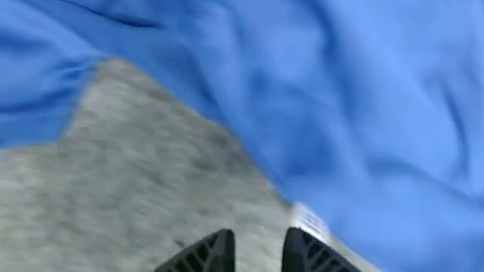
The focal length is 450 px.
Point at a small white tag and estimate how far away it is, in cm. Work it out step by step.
Location: (304, 219)
Opposite edges: (291, 213), (328, 231)
Span in the image = √((328 − 291)² + (231 − 213)²) = 41 px
True span ≈ 1.7 cm
Distance from the camera = focal length × true span / span in the image = 450 × 1.7 / 41 = 18.7 cm
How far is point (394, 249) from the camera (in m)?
0.19
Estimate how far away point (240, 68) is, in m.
0.21
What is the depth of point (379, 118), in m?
0.20
